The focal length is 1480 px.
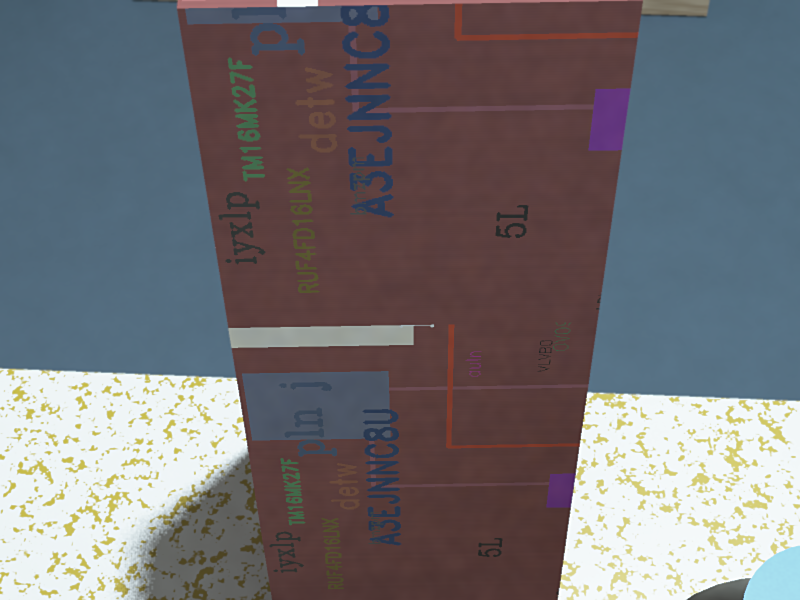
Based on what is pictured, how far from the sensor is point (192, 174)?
182.1 centimetres

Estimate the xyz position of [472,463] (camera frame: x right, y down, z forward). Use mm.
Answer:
(15, 35, 312)

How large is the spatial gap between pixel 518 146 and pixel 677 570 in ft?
0.601

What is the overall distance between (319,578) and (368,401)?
2.81 inches

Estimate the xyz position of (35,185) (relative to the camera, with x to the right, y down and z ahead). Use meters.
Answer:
(-0.447, -0.141, 1.812)

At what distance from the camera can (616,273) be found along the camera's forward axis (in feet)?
5.604

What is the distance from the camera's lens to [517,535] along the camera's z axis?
1.097 ft

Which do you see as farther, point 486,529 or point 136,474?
point 136,474

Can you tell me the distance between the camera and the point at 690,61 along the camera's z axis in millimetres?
1945

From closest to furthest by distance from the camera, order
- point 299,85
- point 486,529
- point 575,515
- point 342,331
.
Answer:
point 299,85, point 342,331, point 486,529, point 575,515

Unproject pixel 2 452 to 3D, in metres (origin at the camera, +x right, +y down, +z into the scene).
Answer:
(-0.112, 0.043, 0.414)

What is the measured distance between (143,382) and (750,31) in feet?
5.545

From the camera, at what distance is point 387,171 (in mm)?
245

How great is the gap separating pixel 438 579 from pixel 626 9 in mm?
171

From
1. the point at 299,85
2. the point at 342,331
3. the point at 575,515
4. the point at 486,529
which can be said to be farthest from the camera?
the point at 575,515

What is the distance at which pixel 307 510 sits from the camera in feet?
1.068

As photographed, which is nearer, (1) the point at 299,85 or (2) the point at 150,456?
(1) the point at 299,85

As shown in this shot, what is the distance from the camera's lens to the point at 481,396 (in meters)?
0.294

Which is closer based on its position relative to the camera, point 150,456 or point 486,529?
point 486,529

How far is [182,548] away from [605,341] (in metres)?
1.282

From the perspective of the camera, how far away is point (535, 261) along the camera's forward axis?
263 mm

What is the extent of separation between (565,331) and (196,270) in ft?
4.810

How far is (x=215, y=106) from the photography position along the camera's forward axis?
234 millimetres
